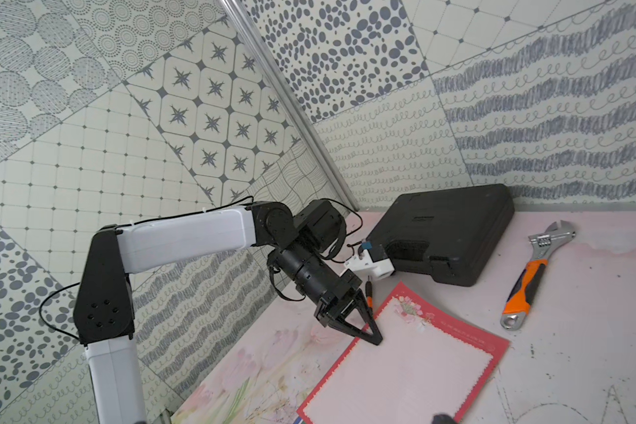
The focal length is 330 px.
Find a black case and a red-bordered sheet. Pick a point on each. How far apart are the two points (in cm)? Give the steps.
Black case: at (437, 232), depth ≈ 57.9 cm
Red-bordered sheet: at (371, 406), depth ≈ 48.0 cm
Gap across the image ≈ 27.7 cm
Depth gap = 57.9 − 48.0 = 9.9 cm
Straight-line distance = √(gap across the image² + depth gap²) = √(27.7² + 9.9²) = 29.4 cm
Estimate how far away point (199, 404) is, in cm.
74.2
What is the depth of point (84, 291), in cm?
38.0
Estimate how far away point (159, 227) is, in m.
0.419
